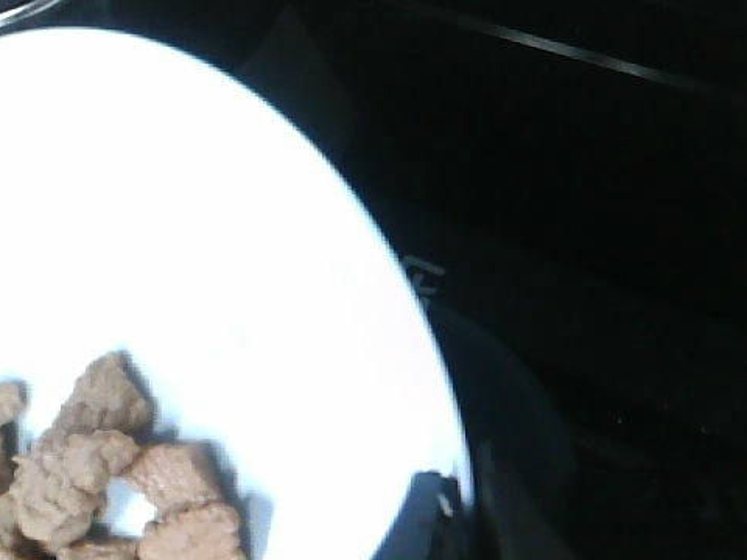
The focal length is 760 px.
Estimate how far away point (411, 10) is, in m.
0.234
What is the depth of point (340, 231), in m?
0.128
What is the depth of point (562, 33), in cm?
22.1
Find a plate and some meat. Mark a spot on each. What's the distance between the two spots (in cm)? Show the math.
Plate: at (148, 212), depth ≈ 14.9 cm
Meat: at (193, 546), depth ≈ 14.6 cm
Offset in the image plane ≈ 6.4 cm
Depth offset = 14.9 − 14.6 = 0.3 cm
Total distance = √(offset in the image plane² + depth offset²) = √(6.4² + 0.3²) = 6.4 cm
